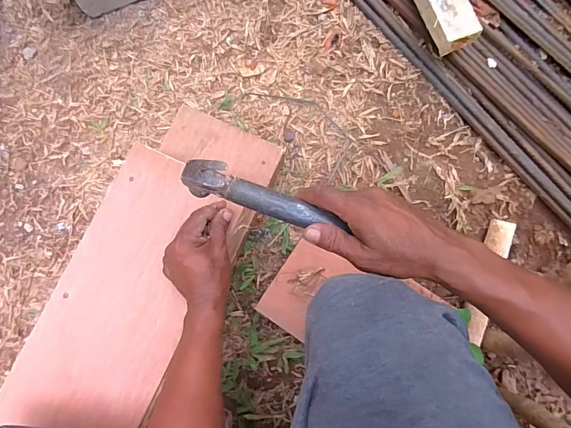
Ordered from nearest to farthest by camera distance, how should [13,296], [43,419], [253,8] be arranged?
[43,419], [13,296], [253,8]

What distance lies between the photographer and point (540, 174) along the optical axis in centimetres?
66.4

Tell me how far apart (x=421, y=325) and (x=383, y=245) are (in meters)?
0.073

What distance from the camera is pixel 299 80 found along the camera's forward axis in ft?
2.225

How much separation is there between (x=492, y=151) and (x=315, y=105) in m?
0.333

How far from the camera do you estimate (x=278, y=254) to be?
0.636m

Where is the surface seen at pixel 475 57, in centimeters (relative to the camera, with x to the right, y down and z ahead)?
(34.3, -28.4, 66.7)

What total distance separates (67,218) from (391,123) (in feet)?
1.987

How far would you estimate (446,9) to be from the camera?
59.2 cm

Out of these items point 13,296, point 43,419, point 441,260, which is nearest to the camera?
point 441,260

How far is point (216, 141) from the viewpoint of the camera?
0.586 metres

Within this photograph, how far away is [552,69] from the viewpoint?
2.252 feet

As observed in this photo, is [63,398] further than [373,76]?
No

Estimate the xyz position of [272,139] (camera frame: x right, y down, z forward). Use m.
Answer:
(-0.023, -0.136, 0.664)

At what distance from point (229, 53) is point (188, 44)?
0.267ft

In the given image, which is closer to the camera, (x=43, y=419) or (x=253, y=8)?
(x=43, y=419)

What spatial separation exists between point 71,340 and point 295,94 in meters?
0.526

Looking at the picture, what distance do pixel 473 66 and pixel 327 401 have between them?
64.0cm

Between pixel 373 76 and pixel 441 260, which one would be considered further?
pixel 373 76

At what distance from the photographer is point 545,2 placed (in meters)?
0.710

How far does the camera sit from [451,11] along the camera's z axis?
1.941ft

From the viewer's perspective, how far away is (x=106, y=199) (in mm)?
504

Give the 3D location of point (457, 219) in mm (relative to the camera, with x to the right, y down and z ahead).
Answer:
(305, 9, 666)
